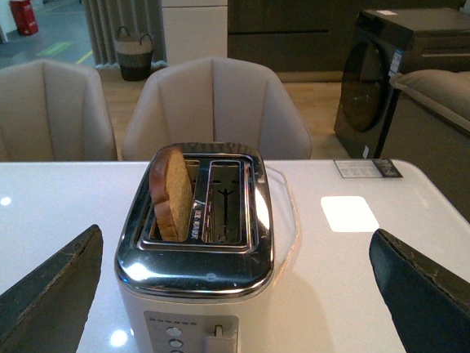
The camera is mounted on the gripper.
From the viewpoint of this photo, the bread is 352 millimetres away.
In gripper coordinates, the offset from the fingertips to the toaster seen at (197,292) is 18 millimetres left, 156 millimetres down and 104 millimetres forward.
The left/right displacement of the bread relative to the tool tip is 51 millimetres left.
